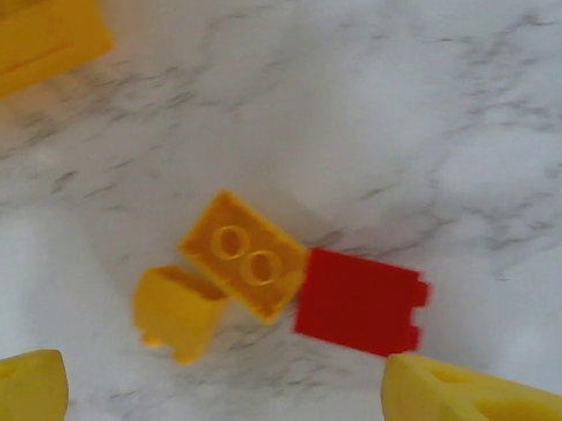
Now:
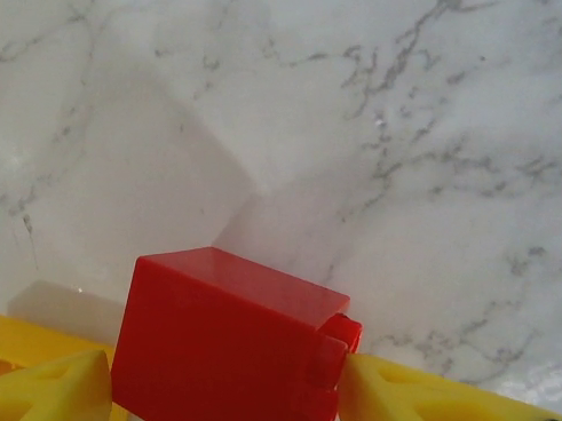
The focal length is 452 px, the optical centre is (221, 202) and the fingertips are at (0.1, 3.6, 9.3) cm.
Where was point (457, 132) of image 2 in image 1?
[523, 92]
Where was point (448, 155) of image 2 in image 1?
[517, 104]
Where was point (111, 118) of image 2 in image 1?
[305, 59]
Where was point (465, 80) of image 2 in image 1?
[533, 63]
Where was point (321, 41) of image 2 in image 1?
[449, 31]
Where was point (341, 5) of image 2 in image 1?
[464, 12]
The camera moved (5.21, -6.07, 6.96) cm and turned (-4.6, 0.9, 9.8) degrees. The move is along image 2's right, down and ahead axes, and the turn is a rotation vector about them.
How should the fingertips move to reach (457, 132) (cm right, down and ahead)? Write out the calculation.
Match in image 1: (523, 92)
Lens distortion: small
Corrected for the turn = (523, 92) rotated by (4.6, -0.9, -9.8) degrees = (494, 4)
Parallax in y = 4 − 132 = -128 px
Pixels from centre = 4 − 202 = -198 px
Depth = (focal length × move down − pixels from centre × move ahead) / parallax = (452 × (-6.07) − (-198) × 6.96) / (-128) = (-2743.64 − (-1378.08)) / (-128) = -1365.56 / (-128) = 10.7 cm
Right of the camera = (x − centre x) × depth / focal length = (457 − 221) × 10.7 / 452 = 5.6 cm
Down from the camera = (y − centre y) × depth / focal length = (132 − 202) × 10.7 / 452 = -1.7 cm
Offset = (right, down, depth) − fingertips = (5.6, -1.7, 10.7) − (0.1, 3.6, 9.3) = (5.5, -5.3, 1.4) cm
Between the fingers? no
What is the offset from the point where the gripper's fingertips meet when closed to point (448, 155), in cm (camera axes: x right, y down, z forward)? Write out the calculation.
Match in image 1: (517, 104)
Lens distortion: small
Corrected for the turn = (517, 104) rotated by (4.6, -0.9, -9.8) degrees = (490, 17)
Parallax in y = 17 − 155 = -138 px
Pixels from centre = 17 − 202 = -185 px
Depth = (focal length × move down − pixels from centre × move ahead) / parallax = (452 × (-6.07) − (-185) × 6.96) / (-138) = (-2743.64 − (-1287.6)) / (-138) = -1456.04 / (-138) = 10.6 cm
Right of the camera = (x − centre x) × depth / focal length = (448 − 221) × 10.6 / 452 = 5.3 cm
Down from the camera = (y − centre y) × depth / focal length = (155 − 202) × 10.6 / 452 = -1.1 cm
Offset = (right, down, depth) − fingertips = (5.3, -1.1, 10.6) − (0.1, 3.6, 9.3) = (5.2, -4.7, 1.3) cm
Between the fingers? no
